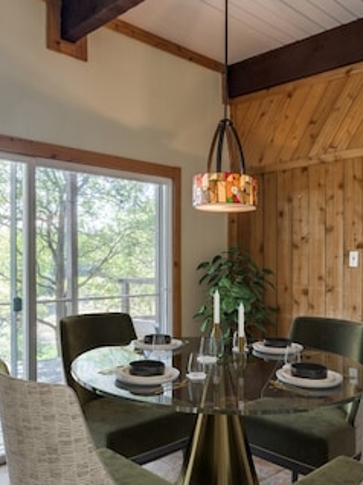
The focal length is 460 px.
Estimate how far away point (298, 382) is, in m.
1.721
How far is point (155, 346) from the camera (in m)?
2.377
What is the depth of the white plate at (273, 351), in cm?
227.7
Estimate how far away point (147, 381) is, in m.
1.744
